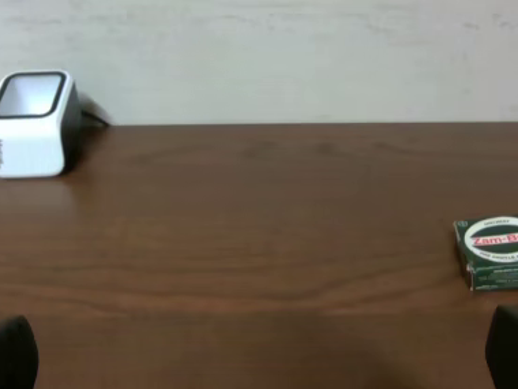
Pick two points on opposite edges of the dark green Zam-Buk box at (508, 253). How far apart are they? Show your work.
Real size ~ 5.9 cm
Endpoints: (505, 215), (512, 287)
Size in the image = sqrt((512 - 505)**2 + (287 - 215)**2) = 72 px
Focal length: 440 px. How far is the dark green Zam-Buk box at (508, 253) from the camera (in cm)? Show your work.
Depth = focal length * real size / size in the image = 440 * 5.9 / 72 = 36.1 cm
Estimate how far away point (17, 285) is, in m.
0.352
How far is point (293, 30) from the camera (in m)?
0.562
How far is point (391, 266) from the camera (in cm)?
36.5
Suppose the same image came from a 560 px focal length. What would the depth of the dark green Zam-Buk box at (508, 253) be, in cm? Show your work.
Depth = focal length * real size / size in the image = 560 * 5.9 / 72 = 45.9 cm
